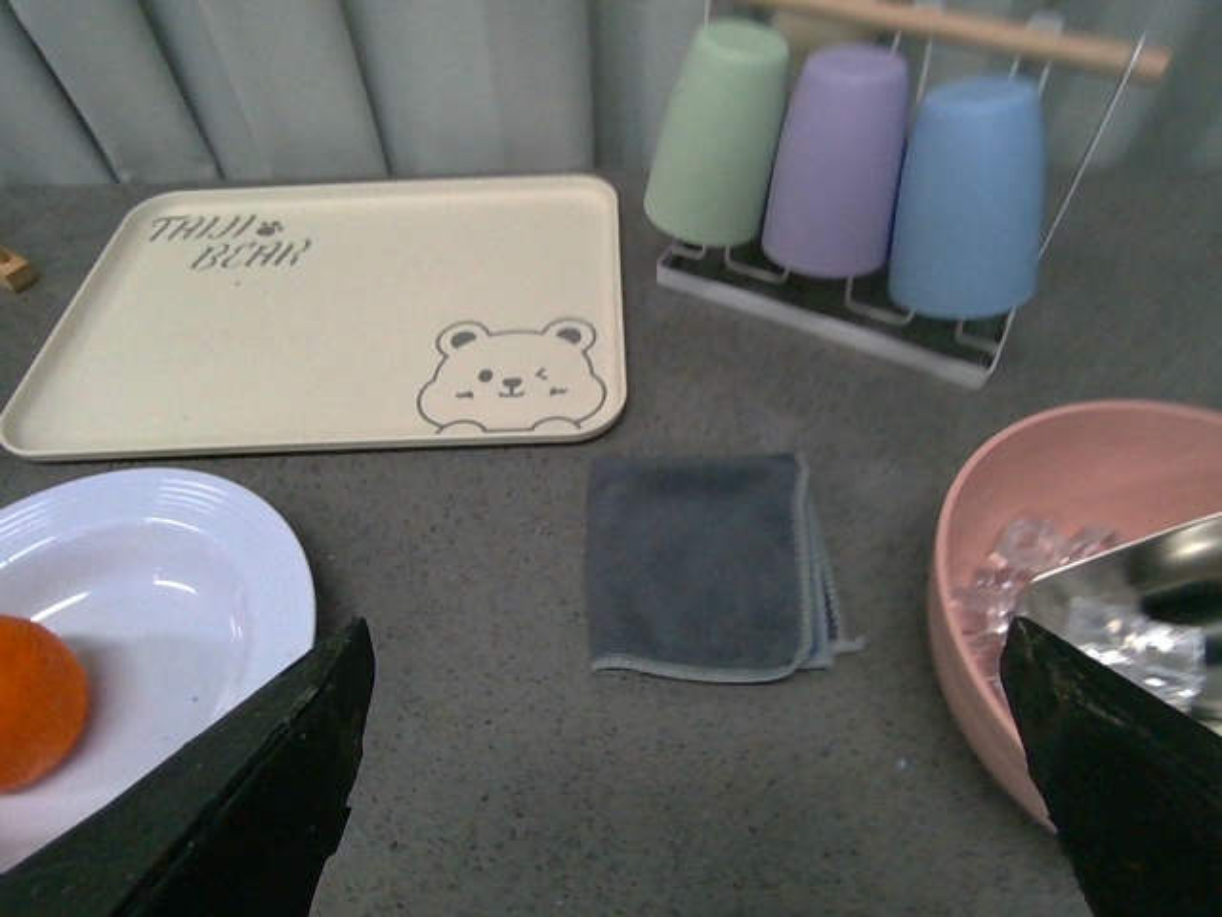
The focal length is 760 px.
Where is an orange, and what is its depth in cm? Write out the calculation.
Position in the image: (44, 682)
Edge pixels: (44, 627), (44, 774)
Apparent size = 774 - 627 = 147 px
Real size ≈ 6.3 cm
Distance from the camera = focal length × real size / apparent size = 760 × 6.3 / 147 = 32.6 cm
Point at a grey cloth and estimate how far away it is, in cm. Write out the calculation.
Position in the image: (711, 587)
Edge pixels: (586, 571), (829, 568)
Apparent size = √((829 - 586)² + (571 - 568)²) = 243 px
Real size ≈ 12.2 cm
Distance from the camera = focal length × real size / apparent size = 760 × 12.2 / 243 = 38.2 cm
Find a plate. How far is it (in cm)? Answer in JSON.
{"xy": [167, 574], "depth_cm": 39.1}
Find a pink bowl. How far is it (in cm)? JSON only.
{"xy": [1131, 467], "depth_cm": 34.1}
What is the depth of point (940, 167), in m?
0.39
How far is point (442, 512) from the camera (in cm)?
42.0
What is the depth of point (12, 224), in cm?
61.1
